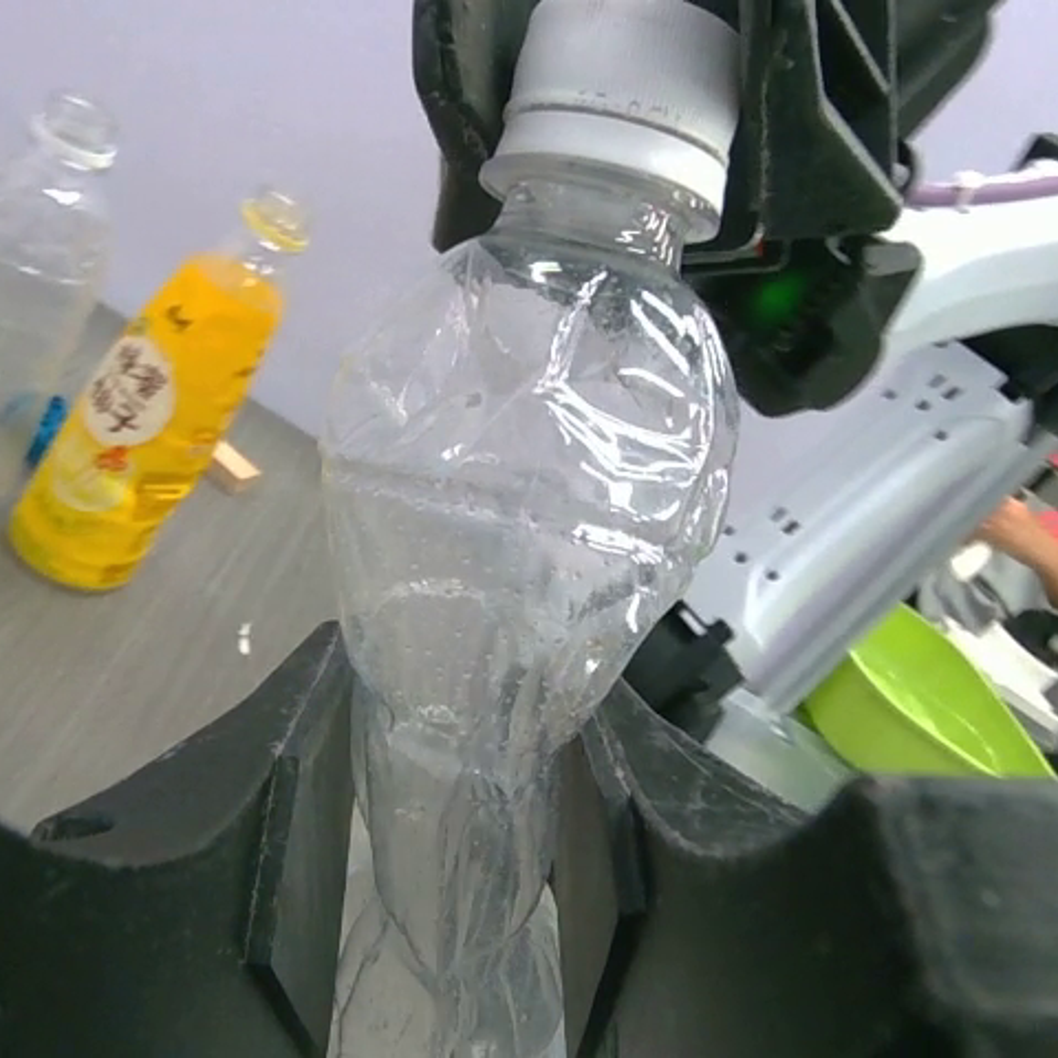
> Would a person facing the camera need to reach to their left to get the yellow bottle located at (122, 468)?
a) no b) yes
a)
> Does the yellow bottle located at (122, 468) lie within pixel columns width / 2 to width?
a) no b) yes
a)
